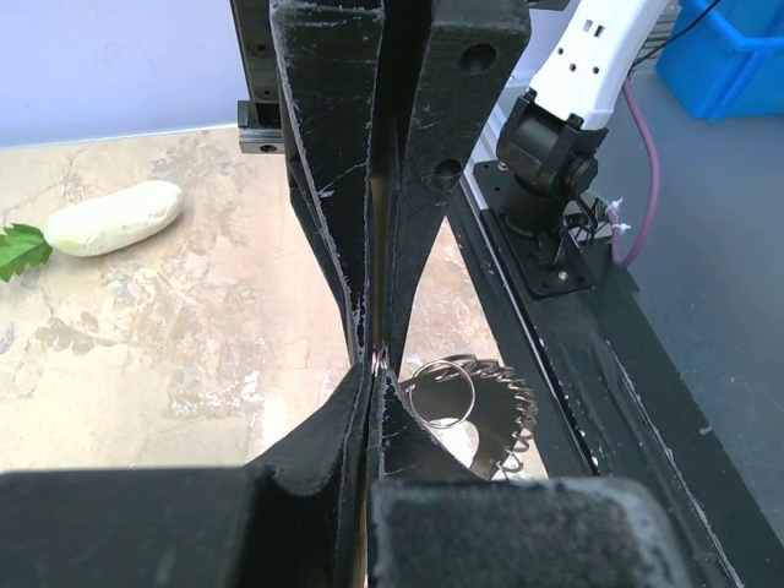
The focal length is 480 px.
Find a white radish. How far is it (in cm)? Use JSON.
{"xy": [102, 226], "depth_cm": 45.4}
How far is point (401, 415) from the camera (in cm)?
10.2
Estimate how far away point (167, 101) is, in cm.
62.5
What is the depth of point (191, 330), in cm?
44.2
